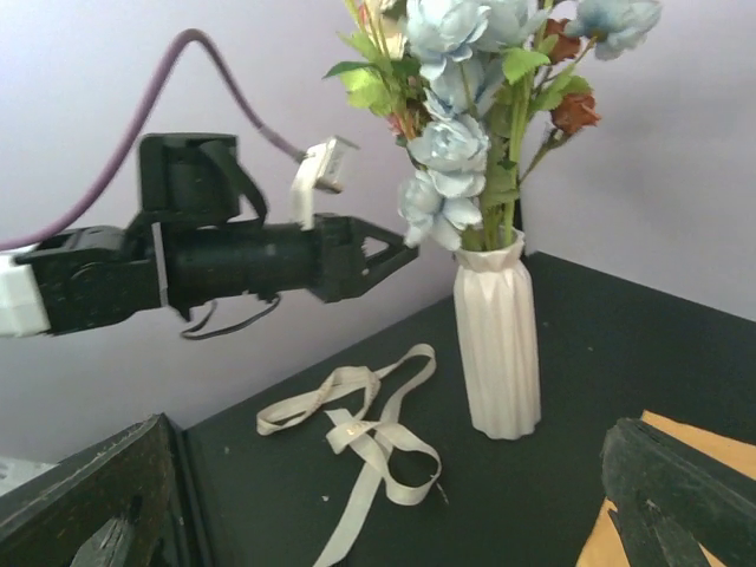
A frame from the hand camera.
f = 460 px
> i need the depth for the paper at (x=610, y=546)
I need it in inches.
15.8 inches
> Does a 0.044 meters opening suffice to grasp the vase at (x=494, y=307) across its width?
No
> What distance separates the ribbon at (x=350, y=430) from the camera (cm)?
57.1 centimeters
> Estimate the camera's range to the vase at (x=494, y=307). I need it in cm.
45.3 centimeters
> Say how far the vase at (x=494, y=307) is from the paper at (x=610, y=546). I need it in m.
0.232 meters
